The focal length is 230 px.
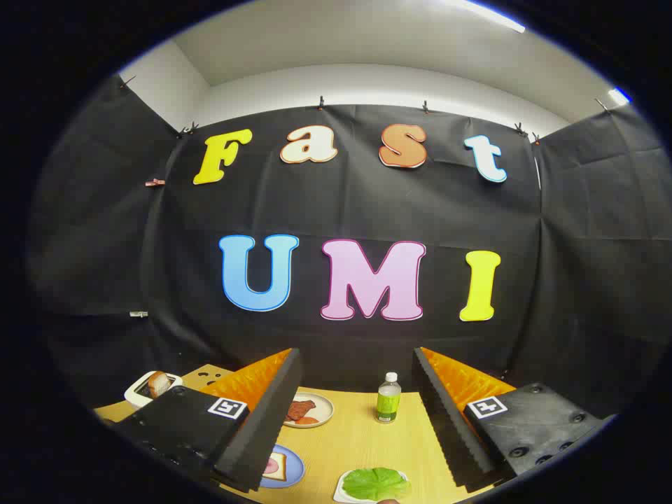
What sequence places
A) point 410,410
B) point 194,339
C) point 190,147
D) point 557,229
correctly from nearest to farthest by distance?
point 410,410 < point 557,229 < point 194,339 < point 190,147

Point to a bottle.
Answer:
(388,398)

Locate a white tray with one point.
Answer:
(340, 494)

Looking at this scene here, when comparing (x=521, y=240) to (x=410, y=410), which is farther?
(x=521, y=240)

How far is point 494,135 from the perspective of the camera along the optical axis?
2.582 ft

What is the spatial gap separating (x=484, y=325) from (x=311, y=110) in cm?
130.6

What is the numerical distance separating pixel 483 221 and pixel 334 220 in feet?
1.850

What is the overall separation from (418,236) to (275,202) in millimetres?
548

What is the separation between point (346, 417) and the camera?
1.652 feet

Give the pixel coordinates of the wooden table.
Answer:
(355, 441)

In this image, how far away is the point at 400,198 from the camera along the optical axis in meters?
0.785

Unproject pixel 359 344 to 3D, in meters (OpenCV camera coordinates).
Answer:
(0.075, 0.364, 0.732)

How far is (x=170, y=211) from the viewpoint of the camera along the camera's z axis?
909 mm

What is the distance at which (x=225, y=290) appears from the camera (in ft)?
2.682

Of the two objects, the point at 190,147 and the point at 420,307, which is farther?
the point at 190,147

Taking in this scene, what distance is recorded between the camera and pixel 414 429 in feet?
1.339

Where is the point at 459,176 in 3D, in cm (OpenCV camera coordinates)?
(48.0, -35.2, 77.3)

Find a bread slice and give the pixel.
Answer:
[274, 466]

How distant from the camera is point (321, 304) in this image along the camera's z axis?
2.511ft

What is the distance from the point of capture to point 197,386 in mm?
572

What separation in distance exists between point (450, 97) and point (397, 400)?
159.4 centimetres
